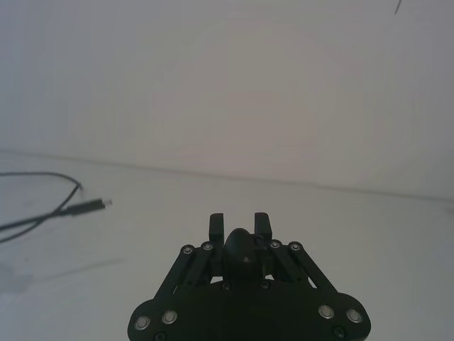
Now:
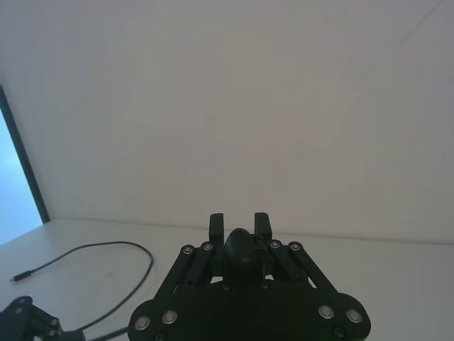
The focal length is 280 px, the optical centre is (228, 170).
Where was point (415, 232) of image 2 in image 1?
[339, 181]
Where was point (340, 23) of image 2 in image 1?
out of view
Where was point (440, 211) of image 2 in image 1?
[361, 162]
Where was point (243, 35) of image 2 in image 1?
out of view
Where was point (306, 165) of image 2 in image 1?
[248, 107]
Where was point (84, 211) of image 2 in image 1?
[9, 142]
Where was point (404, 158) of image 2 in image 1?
[338, 108]
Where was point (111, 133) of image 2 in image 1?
[42, 52]
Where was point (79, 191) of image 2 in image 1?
[3, 118]
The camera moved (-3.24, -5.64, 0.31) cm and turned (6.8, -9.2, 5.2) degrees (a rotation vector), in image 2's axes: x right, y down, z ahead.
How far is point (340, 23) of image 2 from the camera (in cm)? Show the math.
In image 1: out of view, so can't triangulate
Depth ≈ 45.3 cm
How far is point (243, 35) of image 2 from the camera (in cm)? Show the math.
In image 1: out of view, so can't triangulate
Depth ≈ 51.0 cm
